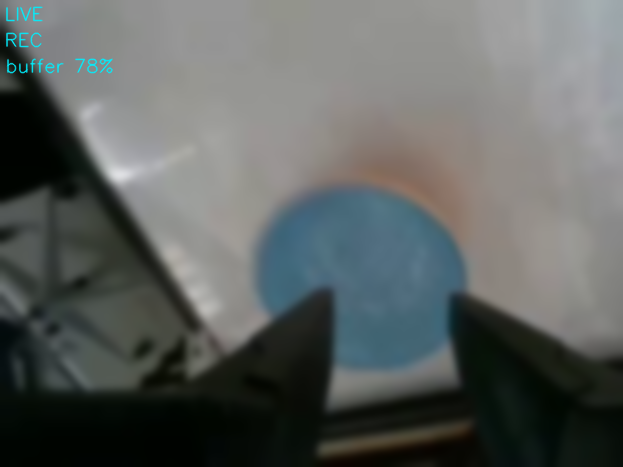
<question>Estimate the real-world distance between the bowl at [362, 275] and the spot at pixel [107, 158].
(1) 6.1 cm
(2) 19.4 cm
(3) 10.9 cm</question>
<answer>2</answer>
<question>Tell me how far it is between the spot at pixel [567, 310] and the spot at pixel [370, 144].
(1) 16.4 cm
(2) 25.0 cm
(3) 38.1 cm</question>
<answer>1</answer>
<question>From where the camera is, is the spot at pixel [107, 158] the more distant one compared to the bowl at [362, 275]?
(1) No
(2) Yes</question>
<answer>2</answer>
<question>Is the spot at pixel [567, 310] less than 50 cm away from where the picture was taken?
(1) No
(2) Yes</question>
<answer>2</answer>
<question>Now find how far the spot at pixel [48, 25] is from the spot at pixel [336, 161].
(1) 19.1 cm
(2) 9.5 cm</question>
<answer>1</answer>
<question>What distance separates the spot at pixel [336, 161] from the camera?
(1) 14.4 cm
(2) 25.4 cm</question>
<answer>2</answer>
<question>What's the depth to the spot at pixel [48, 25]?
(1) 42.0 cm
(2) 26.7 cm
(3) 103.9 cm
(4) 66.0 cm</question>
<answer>2</answer>
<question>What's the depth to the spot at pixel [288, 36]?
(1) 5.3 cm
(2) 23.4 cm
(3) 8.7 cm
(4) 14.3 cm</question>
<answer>2</answer>
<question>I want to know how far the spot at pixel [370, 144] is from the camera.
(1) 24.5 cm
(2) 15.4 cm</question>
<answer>1</answer>
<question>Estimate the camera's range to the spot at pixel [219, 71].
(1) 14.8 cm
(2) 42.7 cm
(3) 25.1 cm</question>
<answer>3</answer>
